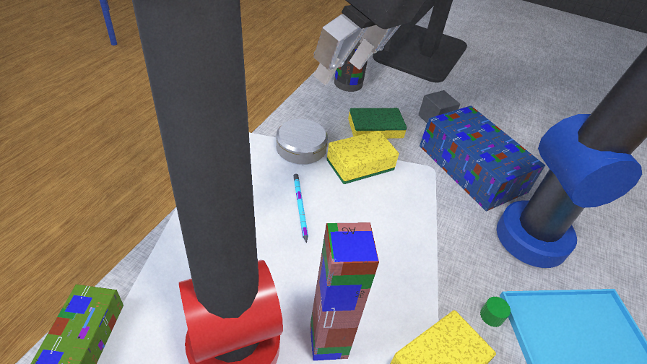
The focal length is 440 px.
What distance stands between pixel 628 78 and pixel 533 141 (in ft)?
1.220

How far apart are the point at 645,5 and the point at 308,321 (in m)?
1.291

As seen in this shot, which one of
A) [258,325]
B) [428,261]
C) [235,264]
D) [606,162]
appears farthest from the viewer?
[428,261]

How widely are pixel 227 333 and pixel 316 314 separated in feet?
0.336

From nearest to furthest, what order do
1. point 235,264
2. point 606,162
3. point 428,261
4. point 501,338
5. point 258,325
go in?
point 235,264
point 258,325
point 606,162
point 501,338
point 428,261

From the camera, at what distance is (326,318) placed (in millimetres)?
424

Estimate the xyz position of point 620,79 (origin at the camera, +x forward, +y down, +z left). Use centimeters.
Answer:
(47.4, -11.0, -32.1)

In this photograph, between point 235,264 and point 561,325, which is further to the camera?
point 561,325

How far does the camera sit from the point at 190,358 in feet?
1.473

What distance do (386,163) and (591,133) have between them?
0.952 feet

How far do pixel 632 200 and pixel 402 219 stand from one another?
409 millimetres

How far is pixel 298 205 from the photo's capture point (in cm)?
64.6

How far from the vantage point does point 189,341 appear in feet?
1.507

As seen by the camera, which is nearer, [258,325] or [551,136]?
[258,325]

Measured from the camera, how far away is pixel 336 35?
0.317m

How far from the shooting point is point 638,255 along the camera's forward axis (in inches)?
25.64

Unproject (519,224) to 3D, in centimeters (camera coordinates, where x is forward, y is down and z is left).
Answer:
(62.3, 6.1, -27.8)

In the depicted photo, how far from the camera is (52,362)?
0.430 m

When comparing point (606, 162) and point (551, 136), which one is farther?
point (551, 136)

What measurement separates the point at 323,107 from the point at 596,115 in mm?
463

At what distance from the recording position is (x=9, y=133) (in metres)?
1.602

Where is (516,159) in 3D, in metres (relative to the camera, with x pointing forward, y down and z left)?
(0.682, -0.035, -0.300)

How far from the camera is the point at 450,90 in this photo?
3.028ft
